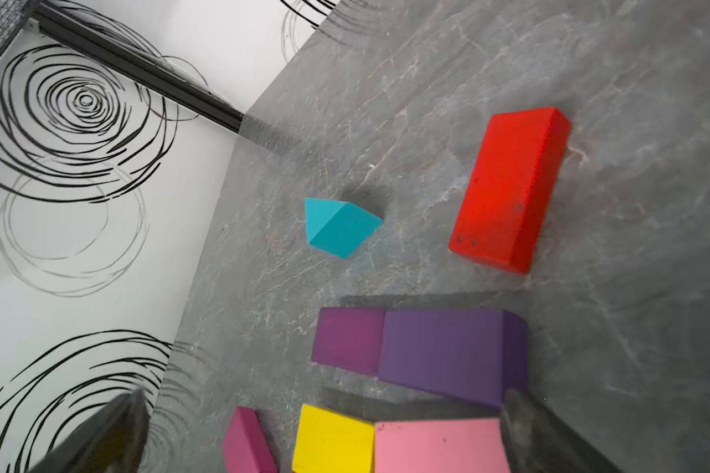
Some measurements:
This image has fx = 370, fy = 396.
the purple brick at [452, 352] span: 5.9 centimeters
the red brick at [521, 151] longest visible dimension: 6.1 centimeters
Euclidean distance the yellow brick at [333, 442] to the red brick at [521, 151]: 14.7 centimeters
